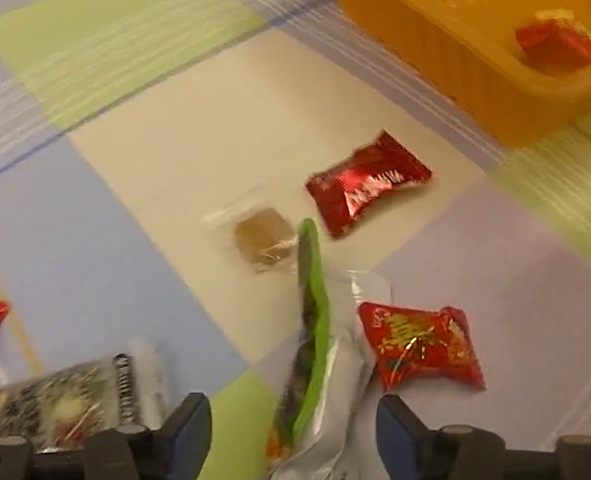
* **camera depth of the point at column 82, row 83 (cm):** 30.6
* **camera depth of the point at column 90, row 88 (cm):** 30.4
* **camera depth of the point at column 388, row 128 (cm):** 27.5
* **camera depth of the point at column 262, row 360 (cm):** 20.3
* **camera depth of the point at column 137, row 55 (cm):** 32.0
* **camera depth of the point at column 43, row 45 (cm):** 33.6
